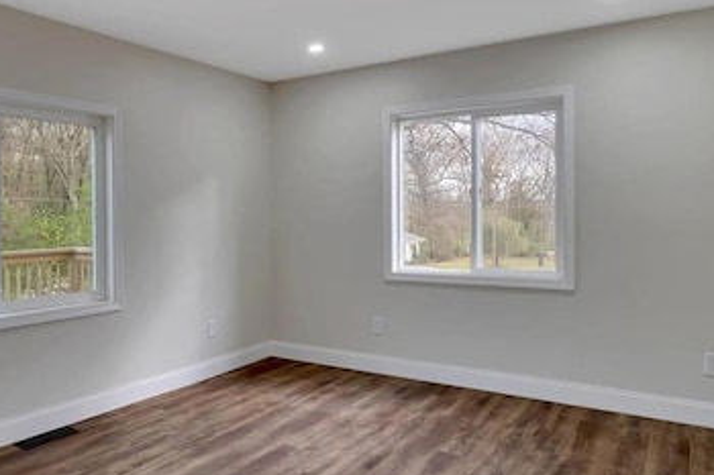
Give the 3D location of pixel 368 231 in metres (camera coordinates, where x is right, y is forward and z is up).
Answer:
(0.06, 4.71, 0.06)

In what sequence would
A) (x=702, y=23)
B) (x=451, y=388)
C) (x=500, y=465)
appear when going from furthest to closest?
(x=451, y=388) > (x=702, y=23) > (x=500, y=465)

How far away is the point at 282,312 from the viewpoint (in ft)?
16.9

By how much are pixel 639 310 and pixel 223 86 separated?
131 inches

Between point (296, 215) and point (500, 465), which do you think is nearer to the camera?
point (500, 465)

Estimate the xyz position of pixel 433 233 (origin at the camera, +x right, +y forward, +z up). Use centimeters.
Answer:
(56, 461, 4)

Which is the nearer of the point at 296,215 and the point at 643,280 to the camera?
the point at 643,280

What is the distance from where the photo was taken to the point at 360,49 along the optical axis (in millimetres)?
4197

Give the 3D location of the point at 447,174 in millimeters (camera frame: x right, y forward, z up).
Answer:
(656, 4535, 489)

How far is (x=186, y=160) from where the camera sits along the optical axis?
4227 mm

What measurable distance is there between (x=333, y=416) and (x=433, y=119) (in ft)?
7.62

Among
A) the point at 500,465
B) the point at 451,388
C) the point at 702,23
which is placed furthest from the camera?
the point at 451,388

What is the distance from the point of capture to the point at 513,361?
13.9ft

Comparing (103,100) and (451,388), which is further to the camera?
(451,388)

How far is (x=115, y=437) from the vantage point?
3.20m

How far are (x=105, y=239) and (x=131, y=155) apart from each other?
1.96 feet

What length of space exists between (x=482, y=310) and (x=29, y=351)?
299cm

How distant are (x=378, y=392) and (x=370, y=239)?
1184mm

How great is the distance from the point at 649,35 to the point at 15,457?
4377 mm

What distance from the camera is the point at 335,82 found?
15.8ft

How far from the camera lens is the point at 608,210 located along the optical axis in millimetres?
3920

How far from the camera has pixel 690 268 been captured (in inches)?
147

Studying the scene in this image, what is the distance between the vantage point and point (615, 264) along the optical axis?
12.8 ft
